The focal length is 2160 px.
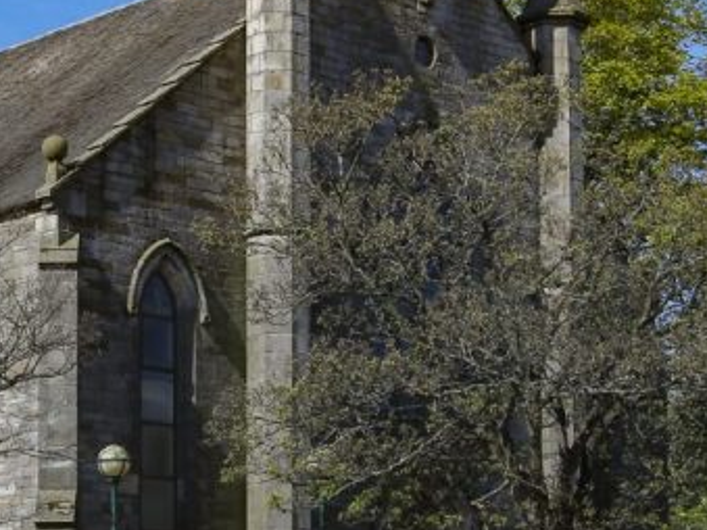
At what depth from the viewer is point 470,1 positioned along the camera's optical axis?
3895cm

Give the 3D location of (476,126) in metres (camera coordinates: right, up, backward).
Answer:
(1.75, 1.99, -31.12)

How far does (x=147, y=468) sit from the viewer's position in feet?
106

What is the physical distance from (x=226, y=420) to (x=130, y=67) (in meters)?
8.11

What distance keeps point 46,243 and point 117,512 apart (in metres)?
4.06

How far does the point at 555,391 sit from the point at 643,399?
181cm

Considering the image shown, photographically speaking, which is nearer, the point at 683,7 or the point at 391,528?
the point at 391,528

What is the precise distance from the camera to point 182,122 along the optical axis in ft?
110

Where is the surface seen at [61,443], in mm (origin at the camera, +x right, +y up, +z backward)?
(-4212, -2580, -31025)

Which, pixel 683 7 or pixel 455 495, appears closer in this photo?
pixel 455 495

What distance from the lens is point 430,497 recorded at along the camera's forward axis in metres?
31.9

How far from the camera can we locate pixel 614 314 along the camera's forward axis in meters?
30.0

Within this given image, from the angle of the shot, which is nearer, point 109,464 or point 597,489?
point 109,464

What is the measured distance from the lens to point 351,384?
96.7 ft

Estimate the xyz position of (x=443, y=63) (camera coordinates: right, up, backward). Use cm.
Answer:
(157, 353, -3808)

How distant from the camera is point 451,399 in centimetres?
2991

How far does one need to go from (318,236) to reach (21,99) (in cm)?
1144

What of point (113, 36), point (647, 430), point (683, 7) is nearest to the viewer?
point (647, 430)

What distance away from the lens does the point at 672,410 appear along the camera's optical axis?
30.4 m

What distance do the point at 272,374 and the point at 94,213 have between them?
3.61 metres

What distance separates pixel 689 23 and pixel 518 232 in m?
18.3

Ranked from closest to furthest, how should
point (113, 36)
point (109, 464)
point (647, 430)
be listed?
1. point (109, 464)
2. point (647, 430)
3. point (113, 36)

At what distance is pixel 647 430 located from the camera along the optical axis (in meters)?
32.7
